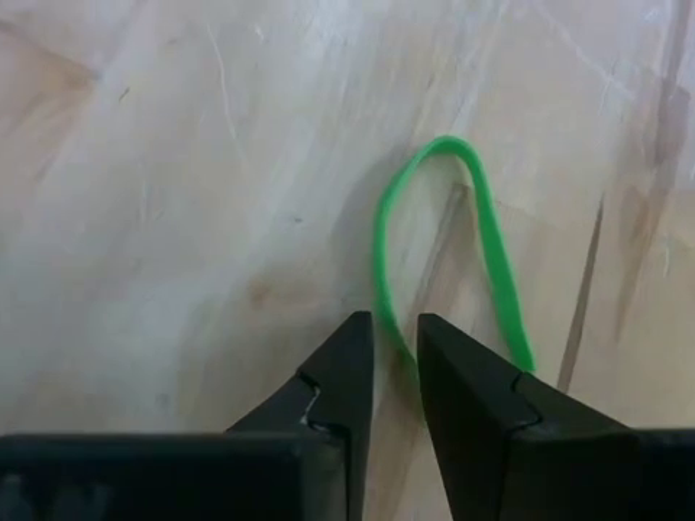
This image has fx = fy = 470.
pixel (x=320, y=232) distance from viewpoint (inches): 4
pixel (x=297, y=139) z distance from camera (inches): 5
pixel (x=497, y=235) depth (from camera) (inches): 5
